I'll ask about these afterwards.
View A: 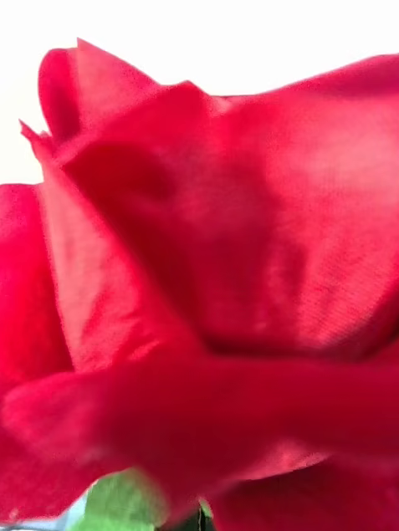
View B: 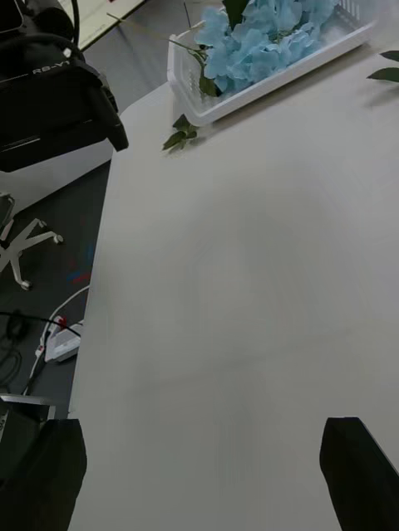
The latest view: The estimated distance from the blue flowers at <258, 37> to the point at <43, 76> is 46 centimeters.
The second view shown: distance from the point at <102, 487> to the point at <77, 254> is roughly 194 centimeters
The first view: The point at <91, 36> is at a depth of 27 centimeters.
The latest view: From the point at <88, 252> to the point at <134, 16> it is 146 centimeters.
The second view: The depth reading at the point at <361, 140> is 44 centimeters.
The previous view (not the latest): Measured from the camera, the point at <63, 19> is 26 centimeters away.
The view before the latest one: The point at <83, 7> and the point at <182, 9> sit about 8 centimeters from each other.
